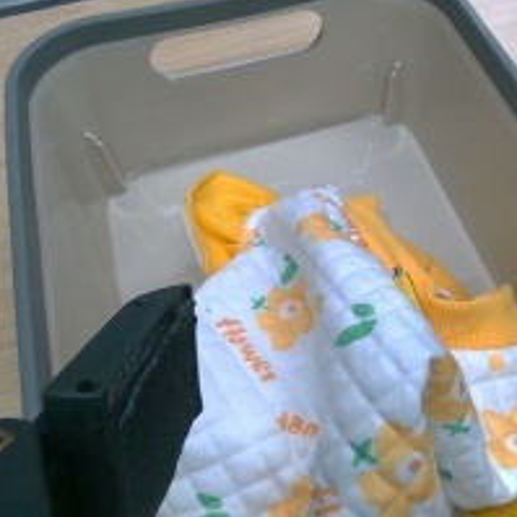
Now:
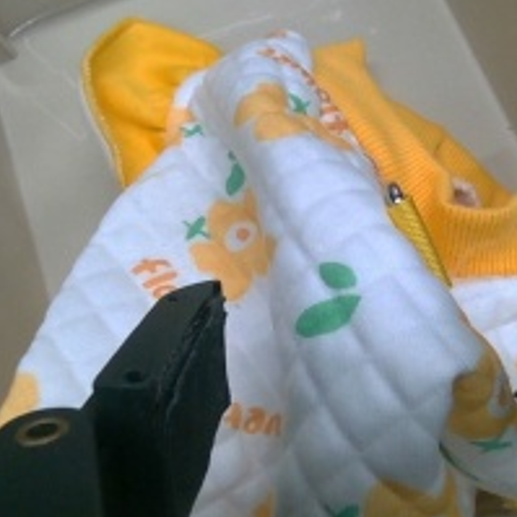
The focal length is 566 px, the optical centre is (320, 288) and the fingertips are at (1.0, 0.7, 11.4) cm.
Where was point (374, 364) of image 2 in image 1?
[384, 353]
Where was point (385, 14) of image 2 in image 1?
[393, 182]
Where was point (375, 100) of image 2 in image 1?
[385, 233]
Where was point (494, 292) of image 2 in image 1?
[465, 358]
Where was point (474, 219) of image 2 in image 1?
[450, 307]
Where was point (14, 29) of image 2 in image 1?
[129, 173]
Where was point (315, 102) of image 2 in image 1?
[346, 227]
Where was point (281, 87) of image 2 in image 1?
[326, 214]
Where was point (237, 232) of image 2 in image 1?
[288, 307]
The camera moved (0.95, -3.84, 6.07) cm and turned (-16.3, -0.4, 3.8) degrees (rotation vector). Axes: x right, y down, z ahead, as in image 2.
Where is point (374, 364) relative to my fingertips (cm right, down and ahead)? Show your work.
Same point in image 1: (384, 353)
Lens distortion: small
With the camera's turn undone = (384, 353) rotated by (16.3, 0.4, -3.8) degrees = (387, 186)
Parallax in y = 186 - 364 = -178 px
Pixels from centre = 186 - 288 = -102 px
Depth = (focal length · move down - pixels from centre · move ahead) / parallax = (566 · (-3.84) - (-102) · 6.07) / (-178) = (-2173.44 - (-619.14)) / (-178) = -1554.3 / (-178) = 8.7 cm
Right of the camera = (x - centre x) · depth / focal length = (374 - 320) · 8.7 / 566 = 0.8 cm
Down from the camera = (y - centre y) · depth / focal length = (364 - 288) · 8.7 / 566 = 1.2 cm
From the fingertips = (right, down, depth) - fingertips = (0.8, 1.2, 8.7) - (1.0, 0.7, 11.4) = (-0.2, 0.5, -2.7) cm
If I closed now, would that point be between the fingertips? maybe
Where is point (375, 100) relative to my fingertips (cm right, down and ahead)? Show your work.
Same point in image 1: (385, 233)
Lens distortion: small
With the camera's turn undone = (385, 233) rotated by (16.3, 0.4, -3.8) degrees = (384, 56)
Parallax in y = 56 - 100 = -44 px
Pixels from centre = 56 - 288 = -232 px
Depth = (focal length · move down - pixels from centre · move ahead) / parallax = (566 · (-3.84) - (-232) · 6.07) / (-44) = (-2173.44 - (-1408.24)) / (-44) = -765.2 / (-44) = 17.4 cm
Right of the camera = (x - centre x) · depth / focal length = (375 - 320) · 17.4 / 566 = 1.7 cm
Down from the camera = (y - centre y) · depth / focal length = (100 - 288) · 17.4 / 566 = -5.8 cm
From the fingertips = (right, down, depth) - fingertips = (1.7, -5.8, 17.4) - (1.0, 0.7, 11.4) = (0.7, -6.5, 6.0) cm
If I closed now, would that point be between the fingertips? no
